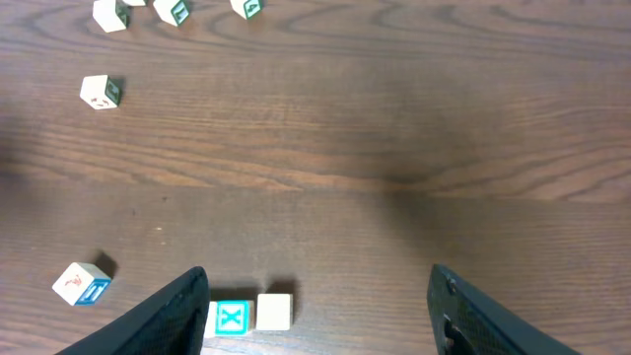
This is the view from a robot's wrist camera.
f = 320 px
- If you packed items into a bag while scanning the picture left to right, would the cyan-marked block near x=235, y=311 go in after the cube near x=82, y=284?
[A] yes [B] no
- [A] yes
- If the photo is flipped horizontally, on which side of the cyan-marked block near x=235, y=311 would the cube near x=82, y=284 appear: left or right?
[A] left [B] right
- [B] right
